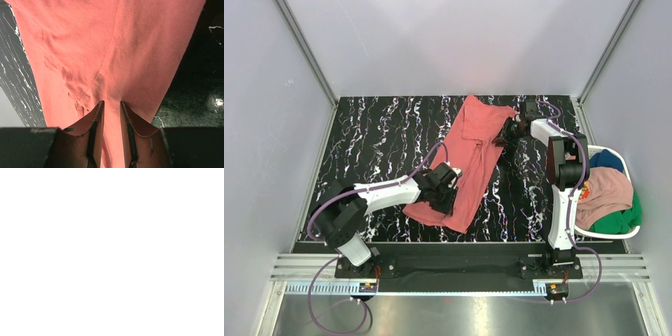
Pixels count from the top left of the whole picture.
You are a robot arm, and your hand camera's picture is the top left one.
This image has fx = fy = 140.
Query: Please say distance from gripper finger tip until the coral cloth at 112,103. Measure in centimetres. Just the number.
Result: 0.8
